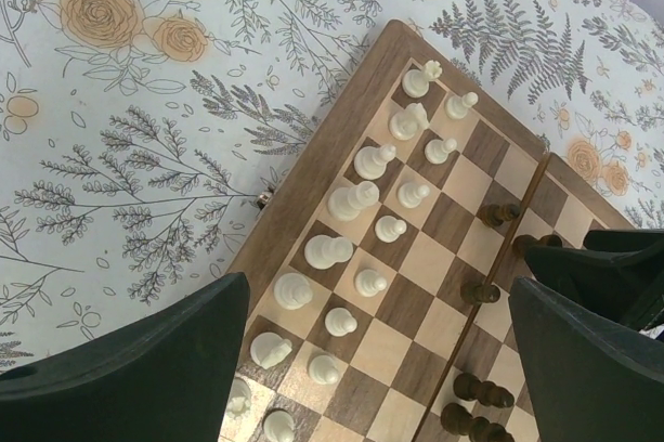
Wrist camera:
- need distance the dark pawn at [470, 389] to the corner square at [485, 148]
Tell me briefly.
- Close to 15.8 centimeters.
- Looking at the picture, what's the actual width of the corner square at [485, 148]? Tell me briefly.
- About 2.7 centimeters across.
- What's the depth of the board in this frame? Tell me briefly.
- The board sits about 28.8 centimeters away.
